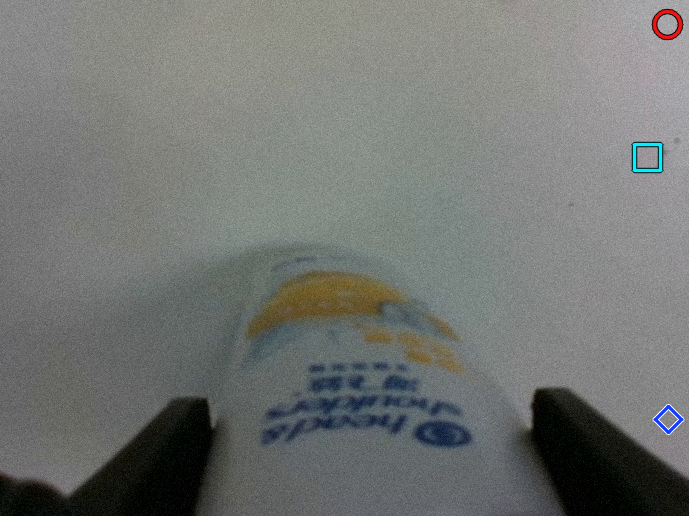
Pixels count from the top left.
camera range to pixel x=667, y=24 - 22.9 centimetres
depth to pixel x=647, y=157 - 23.1 centimetres
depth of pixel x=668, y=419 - 25.4 centimetres
